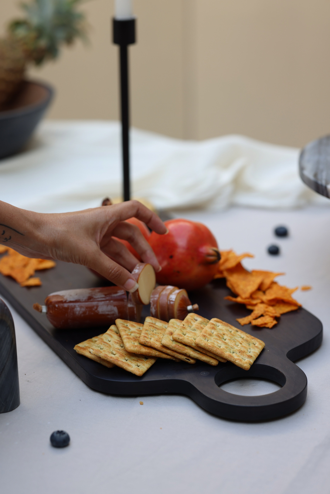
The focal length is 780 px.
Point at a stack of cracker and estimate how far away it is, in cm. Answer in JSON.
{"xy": [170, 343], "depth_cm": 71.7}
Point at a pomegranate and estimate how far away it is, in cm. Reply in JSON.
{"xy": [185, 254], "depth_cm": 82.6}
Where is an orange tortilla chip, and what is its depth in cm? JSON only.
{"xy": [259, 313], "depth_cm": 80.6}
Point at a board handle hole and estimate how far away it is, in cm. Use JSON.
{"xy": [250, 380], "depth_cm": 73.1}
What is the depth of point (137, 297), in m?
0.779
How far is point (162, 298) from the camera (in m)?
0.780
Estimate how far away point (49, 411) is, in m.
0.703
